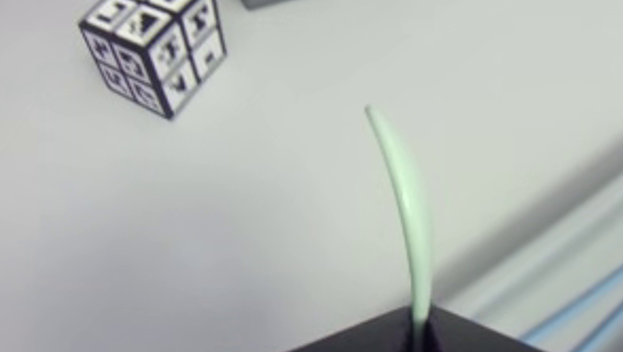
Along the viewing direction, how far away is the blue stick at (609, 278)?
8.7 inches.
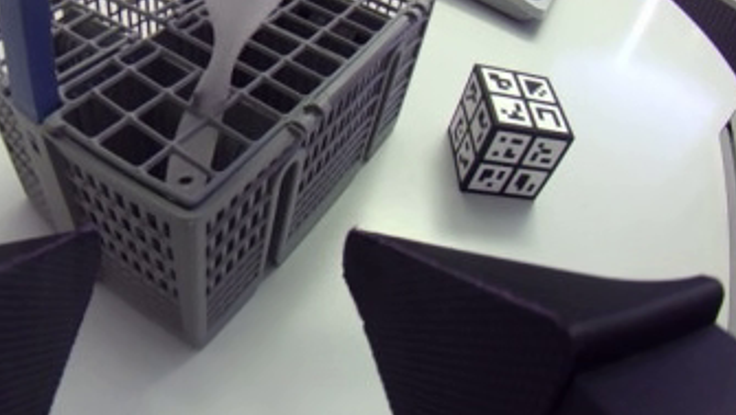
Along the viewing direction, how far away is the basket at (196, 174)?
5.9 inches.
